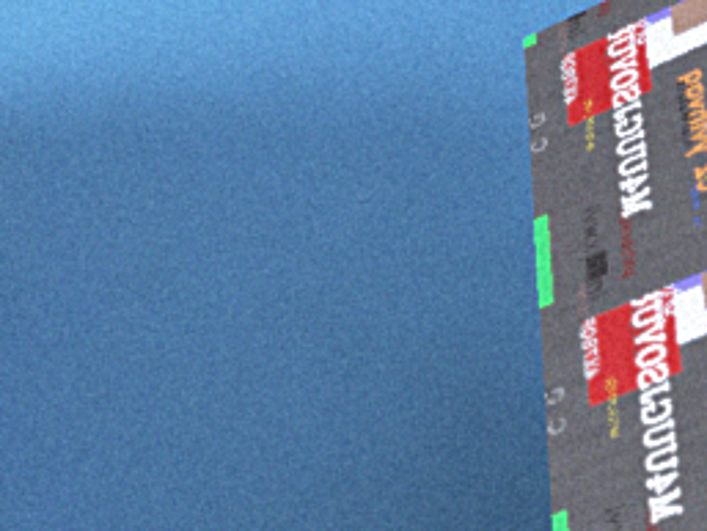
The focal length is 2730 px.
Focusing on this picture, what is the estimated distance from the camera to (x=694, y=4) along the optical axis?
1.271 ft

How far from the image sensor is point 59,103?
18.91 inches

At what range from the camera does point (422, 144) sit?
484mm

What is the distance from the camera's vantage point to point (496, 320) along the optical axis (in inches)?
17.97

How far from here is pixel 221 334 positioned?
0.447 metres

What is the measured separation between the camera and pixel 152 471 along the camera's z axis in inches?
16.73
